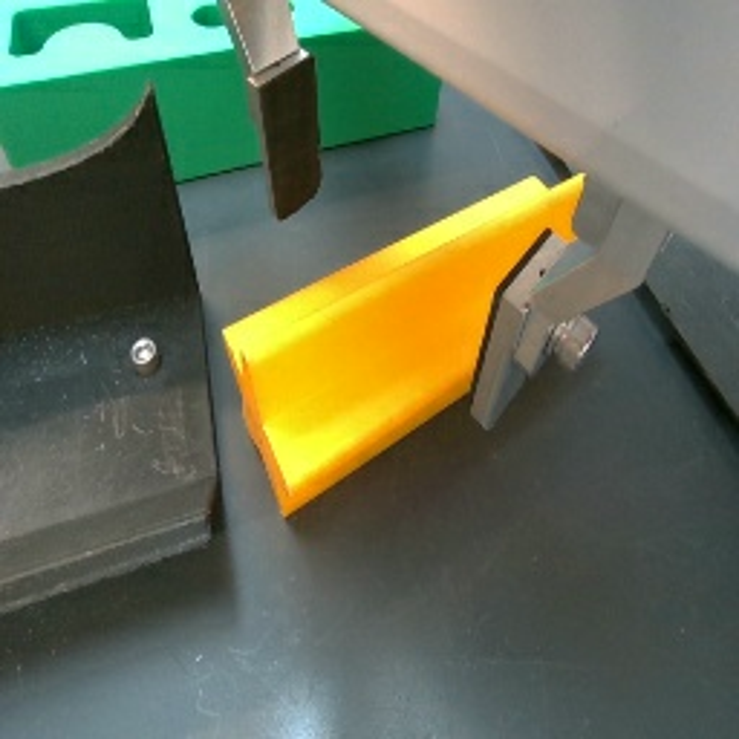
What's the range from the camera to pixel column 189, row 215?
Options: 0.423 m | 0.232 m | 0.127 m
0.232 m
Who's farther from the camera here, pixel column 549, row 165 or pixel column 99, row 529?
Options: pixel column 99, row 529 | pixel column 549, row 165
pixel column 549, row 165
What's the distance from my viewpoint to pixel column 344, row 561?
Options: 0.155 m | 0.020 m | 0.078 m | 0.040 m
0.155 m
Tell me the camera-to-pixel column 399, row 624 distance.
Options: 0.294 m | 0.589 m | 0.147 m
0.147 m
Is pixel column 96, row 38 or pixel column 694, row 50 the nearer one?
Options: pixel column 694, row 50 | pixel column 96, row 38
pixel column 694, row 50
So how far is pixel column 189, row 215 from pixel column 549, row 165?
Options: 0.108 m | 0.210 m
0.210 m
